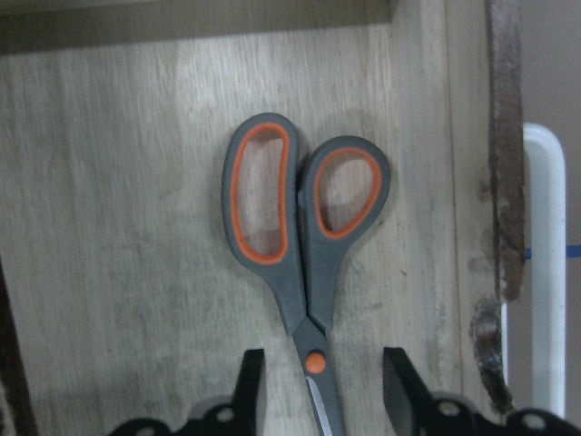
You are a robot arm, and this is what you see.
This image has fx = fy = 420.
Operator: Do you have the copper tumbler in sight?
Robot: no
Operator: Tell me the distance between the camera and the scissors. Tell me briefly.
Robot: Close to 0.196 meters.
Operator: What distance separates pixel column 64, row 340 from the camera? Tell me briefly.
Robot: 0.203 meters or so.
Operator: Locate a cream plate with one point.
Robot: I can't see the cream plate here.
